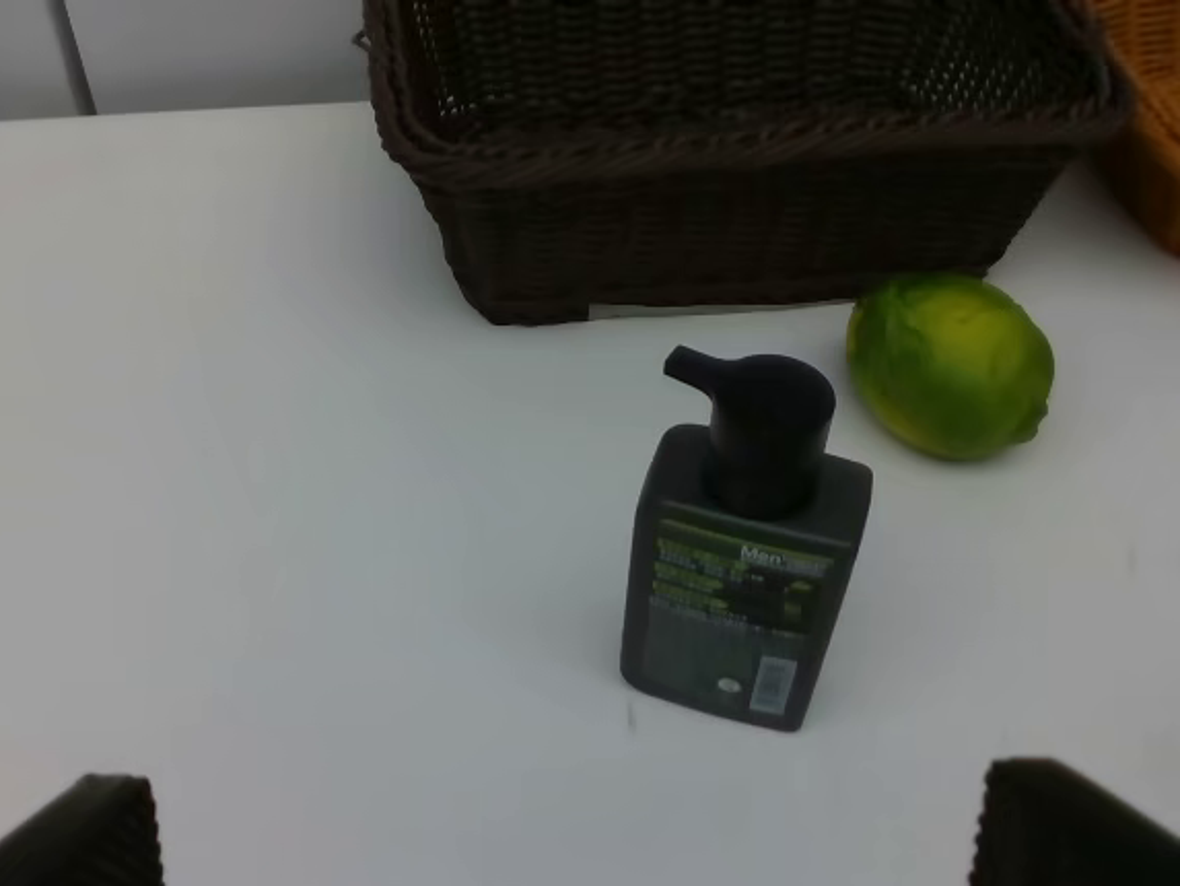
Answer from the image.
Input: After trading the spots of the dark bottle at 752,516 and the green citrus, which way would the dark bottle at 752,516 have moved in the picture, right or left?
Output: right
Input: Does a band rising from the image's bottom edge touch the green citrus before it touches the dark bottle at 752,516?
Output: no
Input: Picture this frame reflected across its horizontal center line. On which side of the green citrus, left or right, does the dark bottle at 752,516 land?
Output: left
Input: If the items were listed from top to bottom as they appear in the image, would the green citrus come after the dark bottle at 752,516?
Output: no
